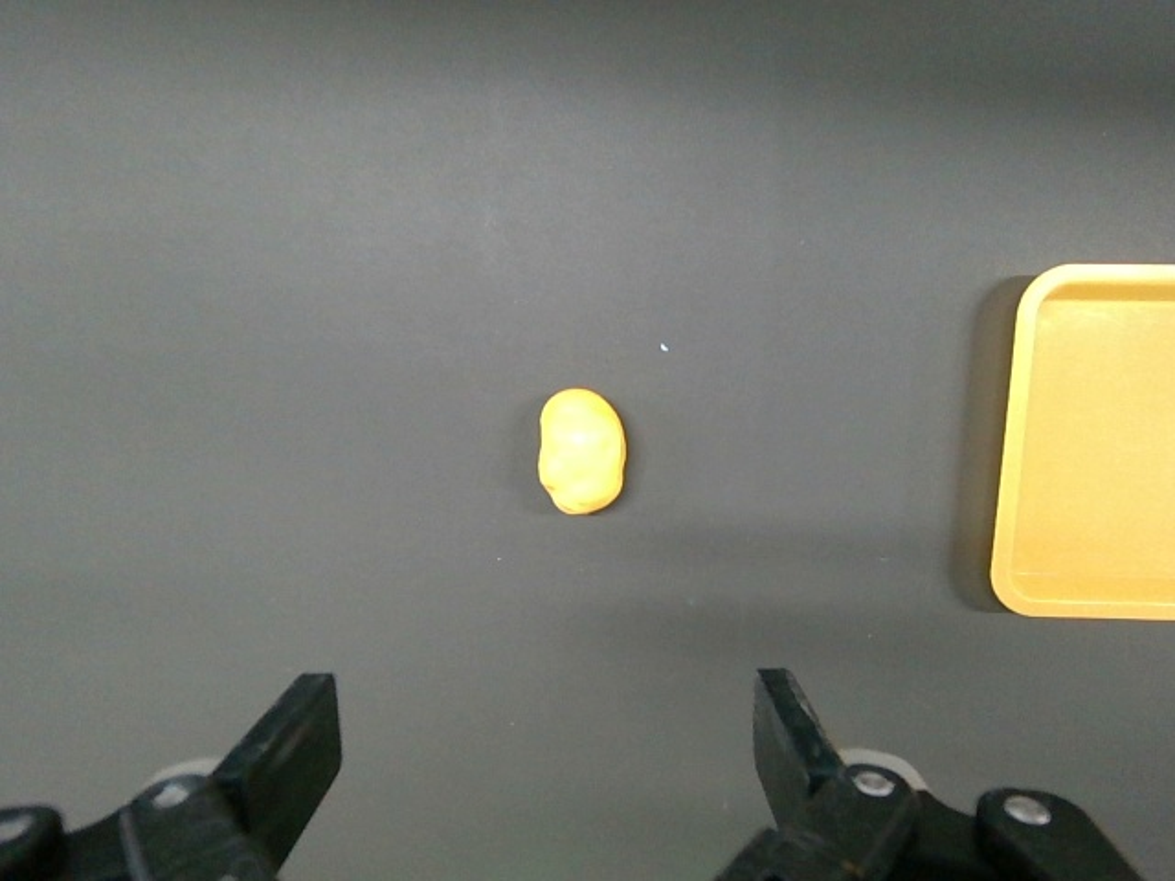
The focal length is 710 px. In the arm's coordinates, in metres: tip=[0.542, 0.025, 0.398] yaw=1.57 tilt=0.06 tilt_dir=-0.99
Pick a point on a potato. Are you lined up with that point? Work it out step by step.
Potato: pixel (582, 452)
Where the gripper would land: (603, 475)
Gap right in the picture ≈ -0.014 m
Gap up in the picture ≈ 0.018 m
Picture right, in the arm's axes = (cos(yaw), sin(yaw)) = (cos(1.57), sin(1.57)) = (0.001, 1.000)
Picture up, in the arm's axes = (-sin(yaw), cos(yaw)) = (-1.000, 0.001)
Move = gap right · picture right + gap up · picture up = -0.014 · (0.001, 1.000) + 0.018 · (-1.000, 0.001) = (-0.018, -0.014) m
Goal = tip + move = (0.542, 0.025) + (-0.018, -0.014) = (0.524, 0.011) m
Distance to move = √((-0.018)² + (-0.014)²) = 0.023 m
Lined up (within 0.02 m)? 0.023 ≥ 0.02, so no
